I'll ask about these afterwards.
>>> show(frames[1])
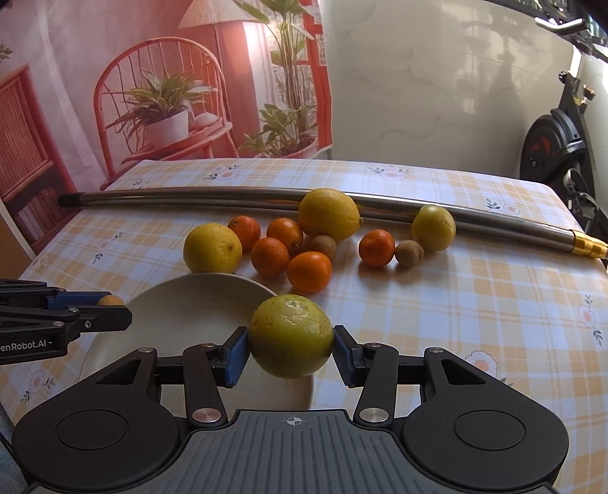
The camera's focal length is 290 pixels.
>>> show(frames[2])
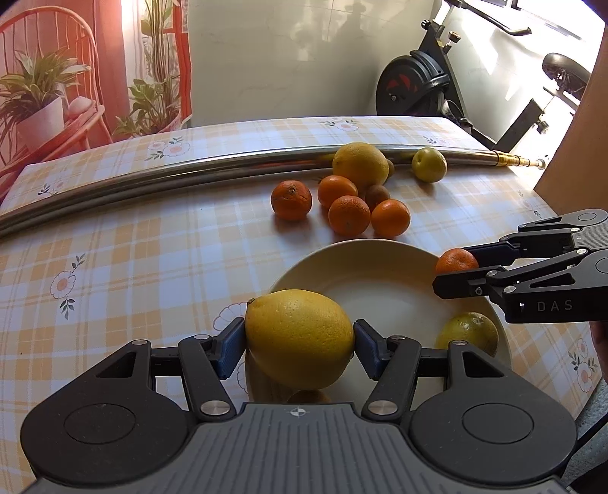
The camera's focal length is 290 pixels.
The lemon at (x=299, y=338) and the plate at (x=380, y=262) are 5 inches apart.
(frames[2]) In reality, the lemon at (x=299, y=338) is 2 inches wide.
